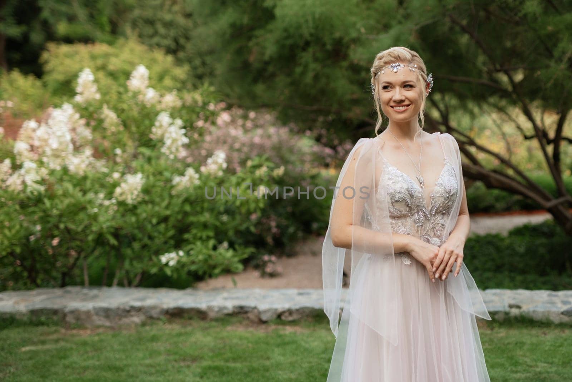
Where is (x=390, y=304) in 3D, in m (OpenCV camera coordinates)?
(0.40, 0.44, 2.11)

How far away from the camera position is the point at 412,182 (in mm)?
2096

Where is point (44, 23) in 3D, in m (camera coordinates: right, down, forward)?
(-7.40, -5.13, 16.83)

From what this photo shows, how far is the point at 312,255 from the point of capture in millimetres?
8312

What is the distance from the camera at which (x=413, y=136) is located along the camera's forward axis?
222 centimetres

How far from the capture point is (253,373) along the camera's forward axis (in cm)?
369

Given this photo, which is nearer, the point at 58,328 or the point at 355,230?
the point at 355,230

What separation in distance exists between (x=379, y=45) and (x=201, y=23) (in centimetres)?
359

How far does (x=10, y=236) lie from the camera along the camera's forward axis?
4691 millimetres

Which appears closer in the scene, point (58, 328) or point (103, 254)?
point (58, 328)

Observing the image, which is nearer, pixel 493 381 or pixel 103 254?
pixel 493 381

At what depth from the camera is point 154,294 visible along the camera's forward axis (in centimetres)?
511

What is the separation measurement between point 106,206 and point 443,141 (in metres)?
3.47

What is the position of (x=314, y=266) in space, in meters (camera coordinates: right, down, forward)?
(0.41, 1.08, 7.86)

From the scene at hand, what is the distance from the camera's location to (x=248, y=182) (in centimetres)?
541

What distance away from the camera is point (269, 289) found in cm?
536

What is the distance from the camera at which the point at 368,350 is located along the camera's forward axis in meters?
2.11

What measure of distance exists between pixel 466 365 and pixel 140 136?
454 centimetres

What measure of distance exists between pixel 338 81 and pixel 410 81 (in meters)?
4.08

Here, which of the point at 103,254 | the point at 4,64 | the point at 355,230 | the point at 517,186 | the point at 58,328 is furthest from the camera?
the point at 4,64

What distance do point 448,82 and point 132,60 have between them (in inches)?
284

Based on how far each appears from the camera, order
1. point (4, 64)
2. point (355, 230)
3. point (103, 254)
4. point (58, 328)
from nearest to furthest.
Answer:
point (355, 230), point (58, 328), point (103, 254), point (4, 64)

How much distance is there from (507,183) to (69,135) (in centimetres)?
512
